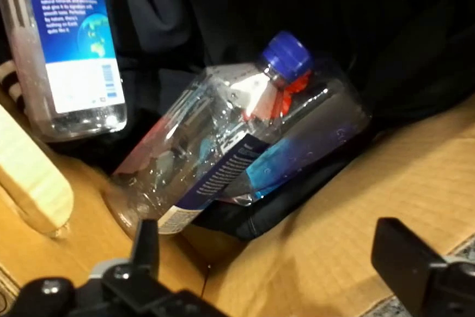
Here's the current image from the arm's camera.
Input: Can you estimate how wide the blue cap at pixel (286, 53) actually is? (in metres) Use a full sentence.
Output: Measured across, the blue cap at pixel (286, 53) comes to 0.033 m.
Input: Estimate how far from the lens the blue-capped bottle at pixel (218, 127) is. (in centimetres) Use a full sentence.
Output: The range from the camera to the blue-capped bottle at pixel (218, 127) is 28.6 cm.
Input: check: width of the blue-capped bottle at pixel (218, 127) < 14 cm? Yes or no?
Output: yes
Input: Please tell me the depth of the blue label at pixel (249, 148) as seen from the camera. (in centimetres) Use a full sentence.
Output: The distance from the camera to the blue label at pixel (249, 148) is 28.8 cm.
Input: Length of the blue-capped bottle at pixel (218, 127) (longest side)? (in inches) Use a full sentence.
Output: Physically, the blue-capped bottle at pixel (218, 127) is about 7.8 in in length.
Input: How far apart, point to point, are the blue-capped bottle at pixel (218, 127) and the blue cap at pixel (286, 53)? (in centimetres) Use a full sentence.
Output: The vector from the blue-capped bottle at pixel (218, 127) to the blue cap at pixel (286, 53) has a length of 6.8 cm.
